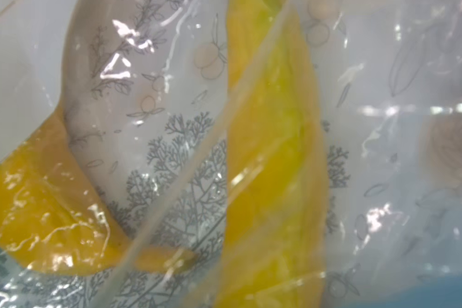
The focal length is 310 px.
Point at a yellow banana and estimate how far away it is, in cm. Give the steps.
Position in the image: (42, 212)
Edge pixels: (13, 151), (78, 274)
Span in pixels = √((78 − 13)² + (274 − 151)²) = 139 px
Actual span ≈ 5.4 cm
Depth = focal length × actual span ÷ span in pixels = 310 × 5.4 ÷ 139 = 12.0 cm
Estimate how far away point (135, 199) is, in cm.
12.5
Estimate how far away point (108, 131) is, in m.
0.131
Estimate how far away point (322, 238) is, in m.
0.104
